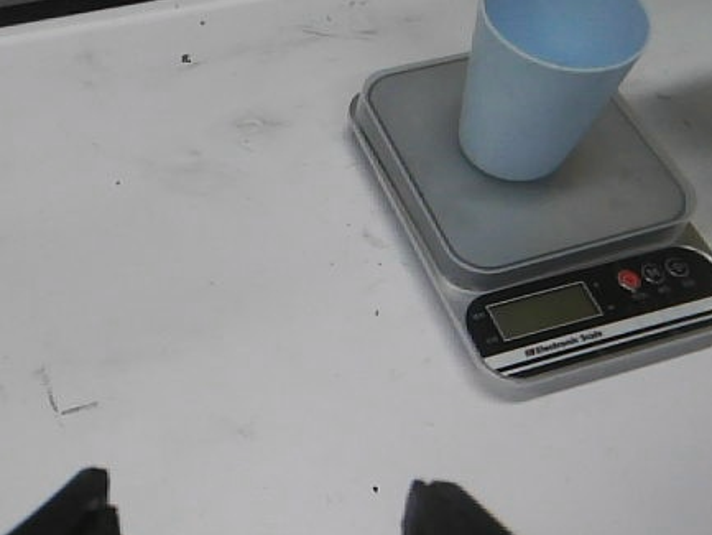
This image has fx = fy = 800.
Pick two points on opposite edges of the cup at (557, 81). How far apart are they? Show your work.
True size ≈ 6.7 cm
Edge pixels: (467, 68), (615, 90)
Apparent size = √((615 - 467)² + (90 - 68)²) = 150 px
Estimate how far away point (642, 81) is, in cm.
52.0
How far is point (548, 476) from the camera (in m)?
0.374
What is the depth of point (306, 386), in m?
0.393
